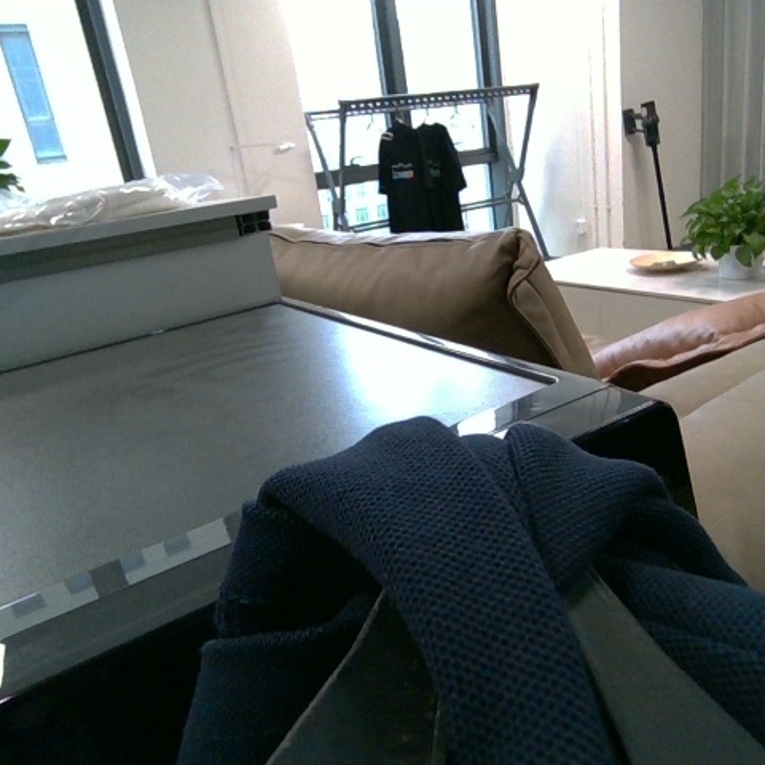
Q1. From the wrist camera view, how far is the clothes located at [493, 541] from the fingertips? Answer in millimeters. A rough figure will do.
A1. 31

